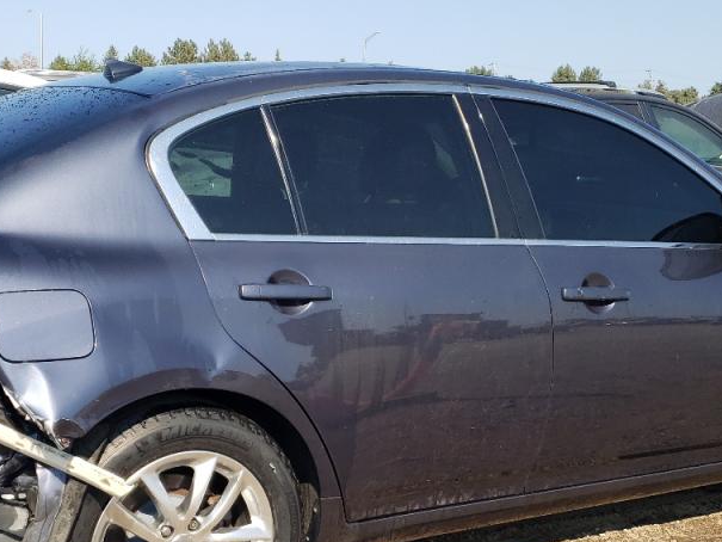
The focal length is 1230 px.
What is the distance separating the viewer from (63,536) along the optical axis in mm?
3133

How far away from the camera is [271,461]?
3499 millimetres

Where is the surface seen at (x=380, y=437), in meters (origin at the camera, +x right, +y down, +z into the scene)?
(0.06, 0.50, 3.70)

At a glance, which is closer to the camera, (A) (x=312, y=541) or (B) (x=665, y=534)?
(A) (x=312, y=541)

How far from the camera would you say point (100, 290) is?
3.26 meters

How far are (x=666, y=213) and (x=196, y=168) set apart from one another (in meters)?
1.86

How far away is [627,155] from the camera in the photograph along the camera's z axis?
452 cm

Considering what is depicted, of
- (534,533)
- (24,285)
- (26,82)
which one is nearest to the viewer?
(24,285)

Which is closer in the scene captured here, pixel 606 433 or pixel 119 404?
pixel 119 404

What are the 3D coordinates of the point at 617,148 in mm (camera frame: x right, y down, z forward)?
(921, -435, 4505)

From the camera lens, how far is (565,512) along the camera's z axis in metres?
4.81

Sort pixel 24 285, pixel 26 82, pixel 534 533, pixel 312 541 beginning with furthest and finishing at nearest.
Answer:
pixel 26 82, pixel 534 533, pixel 312 541, pixel 24 285

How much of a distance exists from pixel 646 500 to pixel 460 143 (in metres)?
2.08

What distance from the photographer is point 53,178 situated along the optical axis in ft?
11.0

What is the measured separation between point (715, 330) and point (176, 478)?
210 centimetres

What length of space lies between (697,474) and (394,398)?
1.52 metres

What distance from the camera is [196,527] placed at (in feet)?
11.2

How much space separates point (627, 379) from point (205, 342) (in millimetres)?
1607

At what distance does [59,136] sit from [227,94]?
542 millimetres

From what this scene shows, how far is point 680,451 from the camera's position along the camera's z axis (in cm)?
449

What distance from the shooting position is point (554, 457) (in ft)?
13.6

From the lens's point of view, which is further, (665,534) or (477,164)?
(665,534)

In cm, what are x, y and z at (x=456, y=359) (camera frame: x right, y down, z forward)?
(30, 28, 382)
